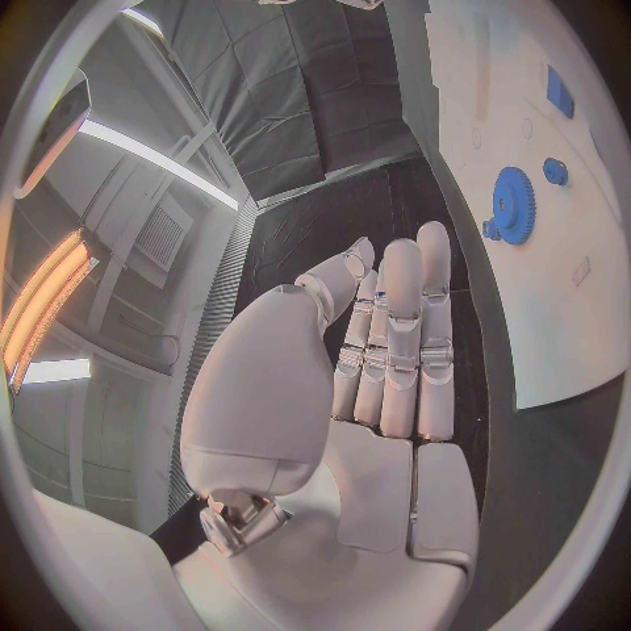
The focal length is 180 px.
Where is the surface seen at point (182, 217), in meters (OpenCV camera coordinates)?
(-1.628, -0.947, 1.645)

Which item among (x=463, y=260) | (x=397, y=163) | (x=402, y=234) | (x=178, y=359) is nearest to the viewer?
(x=463, y=260)

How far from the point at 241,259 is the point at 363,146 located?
3.681 feet

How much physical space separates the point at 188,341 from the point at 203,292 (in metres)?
0.385

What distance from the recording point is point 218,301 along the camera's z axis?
51.22 inches

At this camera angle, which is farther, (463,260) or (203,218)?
(203,218)

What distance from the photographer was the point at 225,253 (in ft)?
5.073

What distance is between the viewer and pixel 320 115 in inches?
31.26

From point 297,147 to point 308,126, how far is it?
0.153m

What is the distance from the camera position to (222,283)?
1.368 m

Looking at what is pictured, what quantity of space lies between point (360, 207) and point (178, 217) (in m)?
2.040

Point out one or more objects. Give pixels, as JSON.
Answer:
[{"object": "gear", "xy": [514, 204]}]

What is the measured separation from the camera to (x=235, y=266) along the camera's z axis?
135.8 cm

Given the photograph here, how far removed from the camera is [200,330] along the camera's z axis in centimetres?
128.9

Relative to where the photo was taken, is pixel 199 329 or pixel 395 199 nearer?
pixel 395 199

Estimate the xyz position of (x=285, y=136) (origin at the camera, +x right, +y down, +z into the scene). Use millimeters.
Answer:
(-211, -926, 915)

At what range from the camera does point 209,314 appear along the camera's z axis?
1.302 m

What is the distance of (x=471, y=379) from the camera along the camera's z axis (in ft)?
1.618
